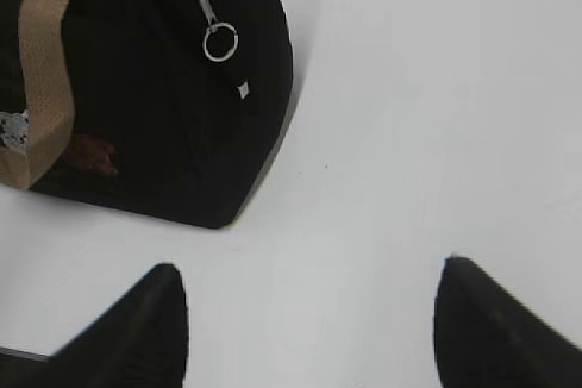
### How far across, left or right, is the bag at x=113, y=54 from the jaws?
left 9.7 cm

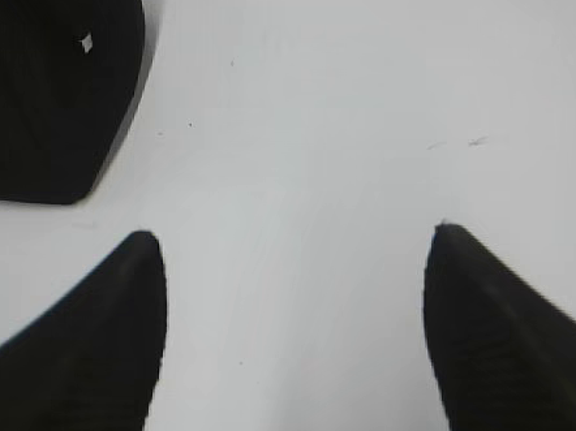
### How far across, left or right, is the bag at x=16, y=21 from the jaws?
left 13.1 cm

